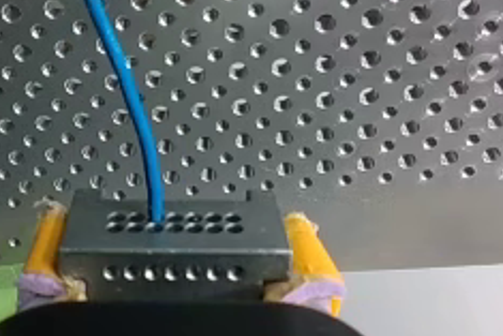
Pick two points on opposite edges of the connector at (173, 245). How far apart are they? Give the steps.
Real size: about 4.1 cm
Edges: (61, 245), (287, 245)
Size in the image = 287 - 61 = 226 px
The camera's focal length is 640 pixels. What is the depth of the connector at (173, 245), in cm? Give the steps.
Depth = focal length * real size / size in the image = 640 * 4.1 / 226 = 11.6 cm
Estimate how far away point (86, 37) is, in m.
0.297
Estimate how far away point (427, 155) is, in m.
0.322
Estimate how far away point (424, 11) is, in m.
0.282
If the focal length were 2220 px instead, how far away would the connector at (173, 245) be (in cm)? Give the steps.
Depth = focal length * real size / size in the image = 2220 * 4.1 / 226 = 40.3 cm
